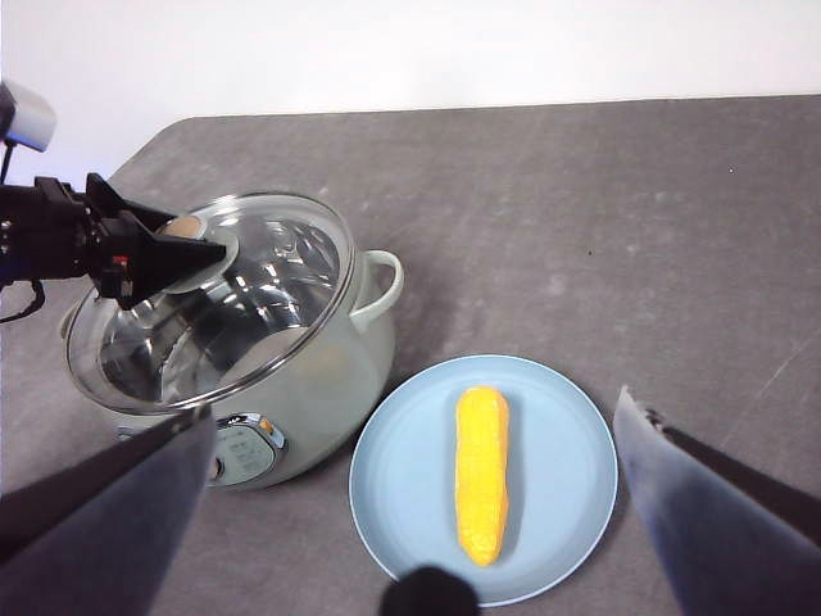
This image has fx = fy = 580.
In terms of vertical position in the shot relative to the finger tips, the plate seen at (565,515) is further down.
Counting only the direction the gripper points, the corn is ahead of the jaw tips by 22.4 cm.
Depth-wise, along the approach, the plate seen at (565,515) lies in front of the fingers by 21.3 cm.
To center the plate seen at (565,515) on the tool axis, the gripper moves 10.3 cm right and 21.4 cm down.
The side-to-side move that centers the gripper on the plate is 10.3 cm right.
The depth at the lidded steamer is 42.9 cm.
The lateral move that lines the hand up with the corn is 4.4 cm right.
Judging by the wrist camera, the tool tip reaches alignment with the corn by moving down.
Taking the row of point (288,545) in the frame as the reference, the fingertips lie above it.
